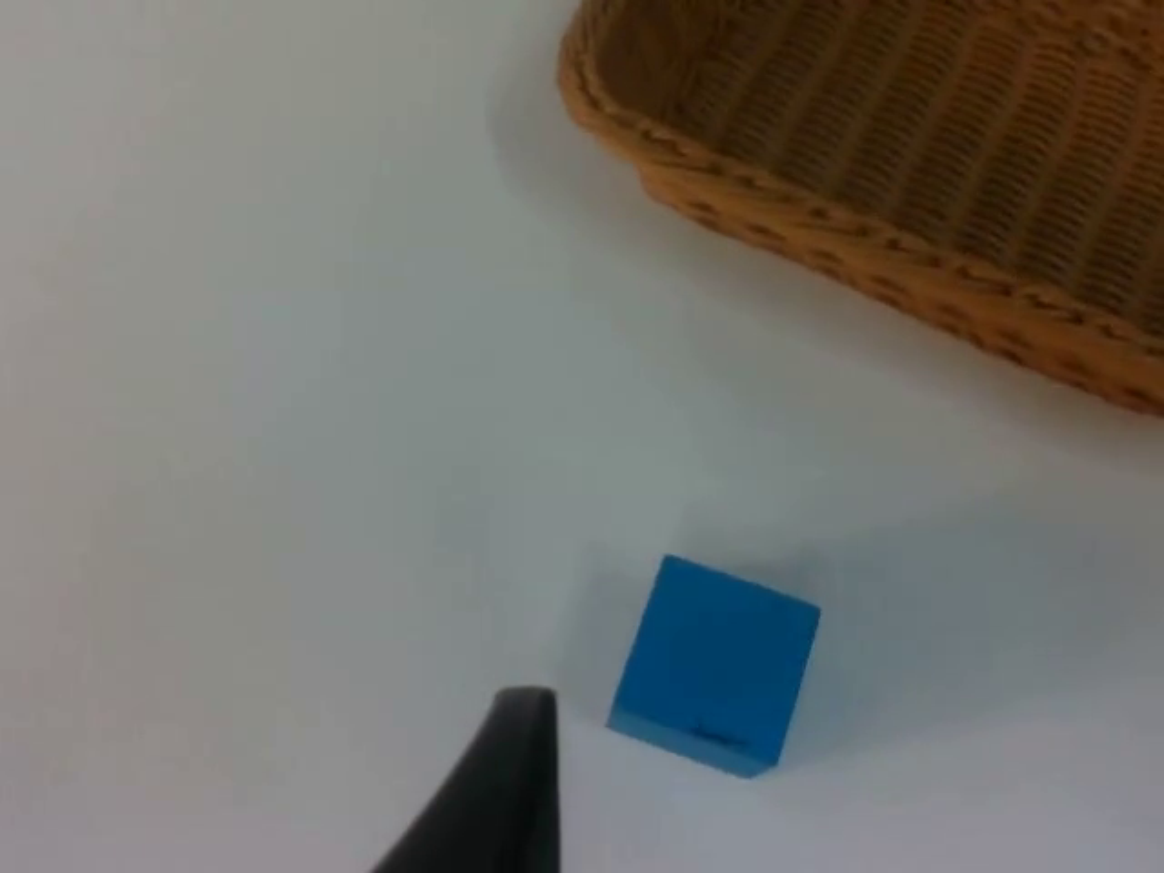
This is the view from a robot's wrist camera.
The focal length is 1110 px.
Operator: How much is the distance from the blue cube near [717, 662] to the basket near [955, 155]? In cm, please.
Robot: roughly 23.3 cm
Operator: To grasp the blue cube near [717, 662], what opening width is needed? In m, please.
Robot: roughly 0.048 m
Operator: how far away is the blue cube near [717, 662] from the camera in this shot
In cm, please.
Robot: roughly 32.2 cm
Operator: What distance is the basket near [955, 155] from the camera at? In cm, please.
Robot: roughly 43.4 cm
